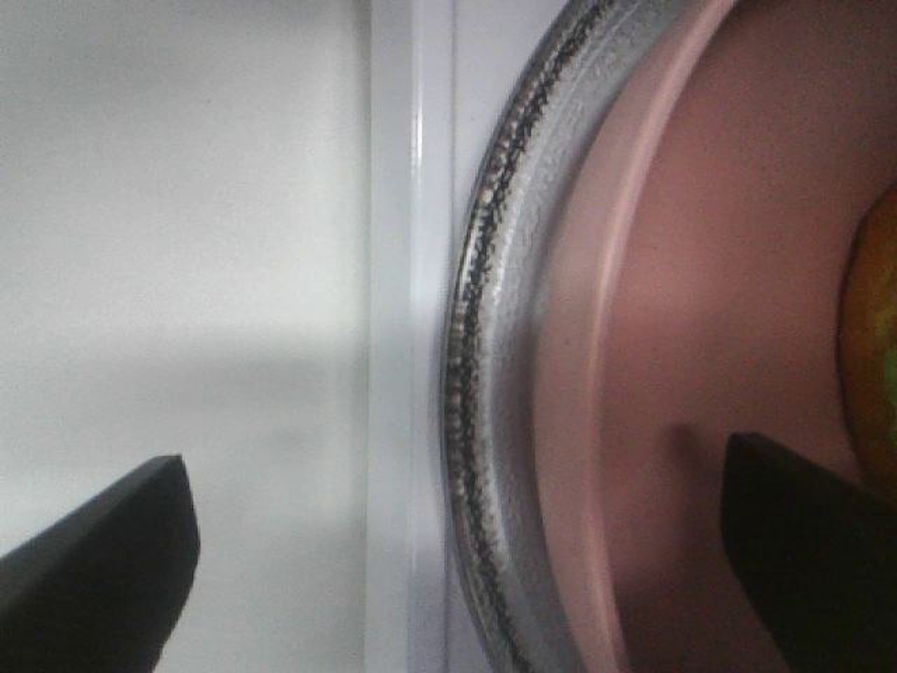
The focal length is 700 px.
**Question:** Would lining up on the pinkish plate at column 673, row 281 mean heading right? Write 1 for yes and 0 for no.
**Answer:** 1

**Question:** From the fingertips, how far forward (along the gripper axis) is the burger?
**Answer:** 3.0 centimeters.

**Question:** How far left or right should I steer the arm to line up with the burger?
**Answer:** 8.8 centimeters right.

